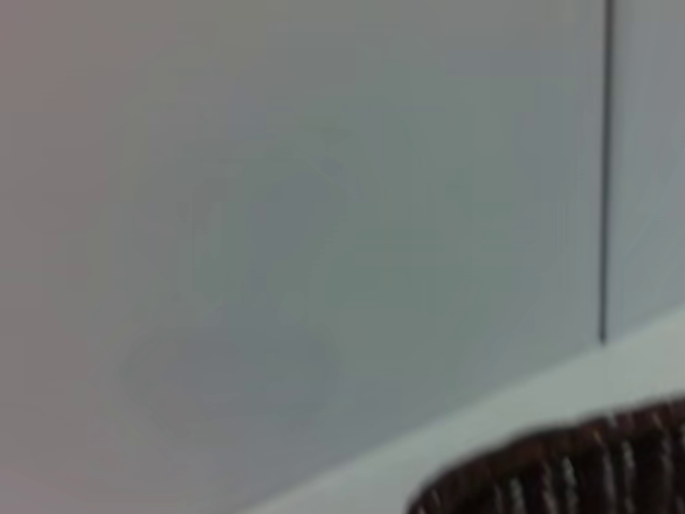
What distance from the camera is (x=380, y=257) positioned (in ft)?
1.243

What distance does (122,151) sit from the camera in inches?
12.05

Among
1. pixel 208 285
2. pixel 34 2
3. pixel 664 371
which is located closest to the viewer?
pixel 34 2

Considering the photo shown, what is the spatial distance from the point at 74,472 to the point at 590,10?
29.2 centimetres

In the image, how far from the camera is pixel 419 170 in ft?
1.197

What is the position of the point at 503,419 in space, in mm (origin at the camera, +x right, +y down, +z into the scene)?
(85, 86, 448)

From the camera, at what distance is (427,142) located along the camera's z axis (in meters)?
0.359

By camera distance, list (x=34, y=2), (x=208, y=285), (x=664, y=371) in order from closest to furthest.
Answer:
(x=34, y=2), (x=208, y=285), (x=664, y=371)

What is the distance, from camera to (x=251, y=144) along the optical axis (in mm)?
326

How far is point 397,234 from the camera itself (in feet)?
1.235

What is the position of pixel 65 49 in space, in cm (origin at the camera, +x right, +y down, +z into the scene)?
(-9.0, -6.7, 28.1)

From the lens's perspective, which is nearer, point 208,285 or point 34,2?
point 34,2

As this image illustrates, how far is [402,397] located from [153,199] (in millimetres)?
176

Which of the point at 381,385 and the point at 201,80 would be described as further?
the point at 381,385

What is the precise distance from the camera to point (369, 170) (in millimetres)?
354

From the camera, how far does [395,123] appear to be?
348 millimetres

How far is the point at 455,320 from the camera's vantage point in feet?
1.373

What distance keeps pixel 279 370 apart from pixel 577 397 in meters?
0.169

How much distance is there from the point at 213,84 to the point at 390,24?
0.071 metres

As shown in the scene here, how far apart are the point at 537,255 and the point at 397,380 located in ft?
0.304

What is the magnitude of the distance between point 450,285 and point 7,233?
0.653 feet

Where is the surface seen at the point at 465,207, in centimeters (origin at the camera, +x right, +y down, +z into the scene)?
(5.6, -2.2, 38.5)

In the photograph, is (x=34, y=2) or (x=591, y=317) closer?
(x=34, y=2)
